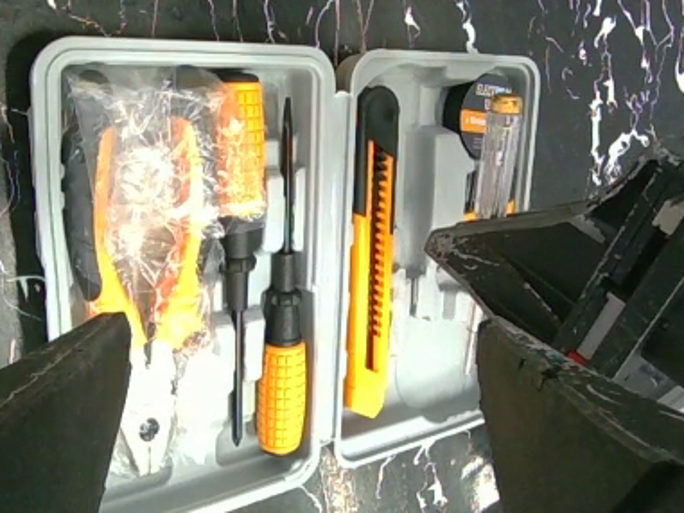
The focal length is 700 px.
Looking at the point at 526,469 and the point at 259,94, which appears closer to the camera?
the point at 526,469

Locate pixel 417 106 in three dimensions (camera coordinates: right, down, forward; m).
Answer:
(0.036, -0.073, 0.340)

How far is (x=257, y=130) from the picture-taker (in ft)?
0.91

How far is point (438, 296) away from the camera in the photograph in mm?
371

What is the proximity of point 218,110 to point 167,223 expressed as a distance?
0.153 ft

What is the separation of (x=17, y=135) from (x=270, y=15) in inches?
4.50

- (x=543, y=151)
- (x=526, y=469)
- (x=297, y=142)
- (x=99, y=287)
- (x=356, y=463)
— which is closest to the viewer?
(x=526, y=469)

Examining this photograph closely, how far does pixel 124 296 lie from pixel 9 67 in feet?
0.30

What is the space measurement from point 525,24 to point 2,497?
1.191ft

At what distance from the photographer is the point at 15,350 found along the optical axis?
262mm

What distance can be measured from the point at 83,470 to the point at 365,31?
0.832ft

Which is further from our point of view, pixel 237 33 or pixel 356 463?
pixel 356 463

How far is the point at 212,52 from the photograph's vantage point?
25.5cm

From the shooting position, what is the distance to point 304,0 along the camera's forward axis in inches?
11.78

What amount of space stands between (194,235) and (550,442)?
0.619 feet

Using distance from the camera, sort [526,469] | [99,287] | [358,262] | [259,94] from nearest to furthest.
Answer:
1. [526,469]
2. [99,287]
3. [259,94]
4. [358,262]

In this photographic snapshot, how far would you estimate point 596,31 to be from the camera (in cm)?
41.8

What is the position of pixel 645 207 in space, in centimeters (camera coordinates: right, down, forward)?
(10.0, -1.6, 23.5)

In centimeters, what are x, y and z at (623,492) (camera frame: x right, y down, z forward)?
(3.2, 2.7, 8.2)

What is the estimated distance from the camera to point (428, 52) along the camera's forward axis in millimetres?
316

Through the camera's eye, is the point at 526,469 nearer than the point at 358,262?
Yes

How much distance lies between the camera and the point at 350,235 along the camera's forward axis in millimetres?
318

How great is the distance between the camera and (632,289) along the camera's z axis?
0.807 feet
